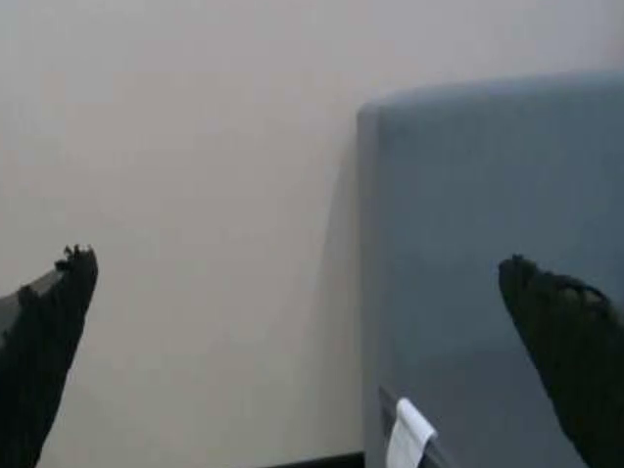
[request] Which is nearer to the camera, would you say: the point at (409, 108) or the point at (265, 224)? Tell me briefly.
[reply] The point at (409, 108), by the look of it.
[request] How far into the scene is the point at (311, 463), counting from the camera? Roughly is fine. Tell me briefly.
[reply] Roughly 0.95 m.
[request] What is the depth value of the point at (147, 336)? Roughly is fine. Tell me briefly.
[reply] Estimated at 0.85 m.
